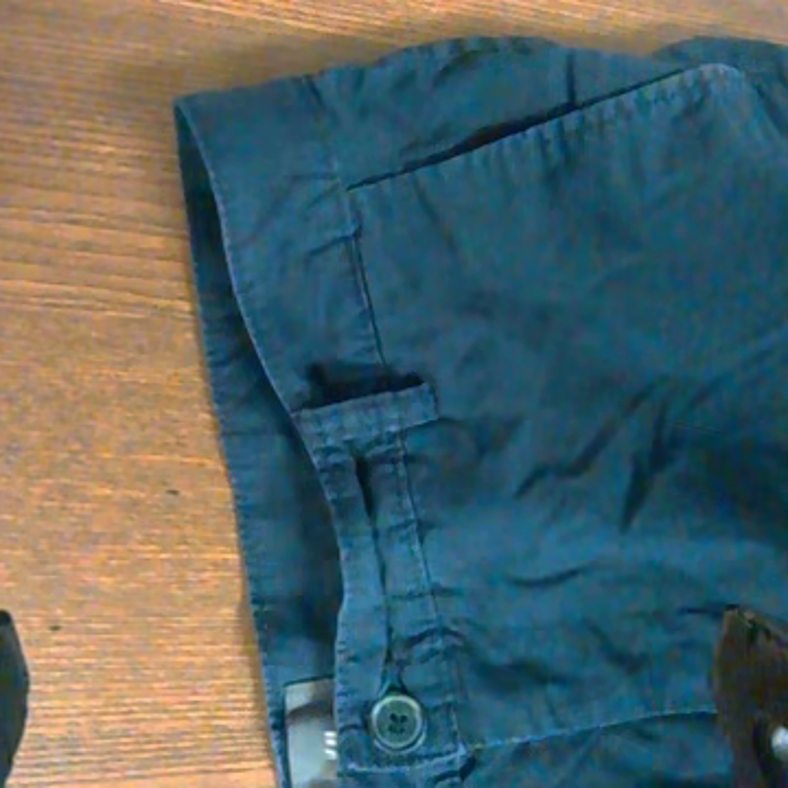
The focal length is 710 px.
Can I get the width of the button at pixel (392,719)? Measure in centimetres. 1.7 centimetres
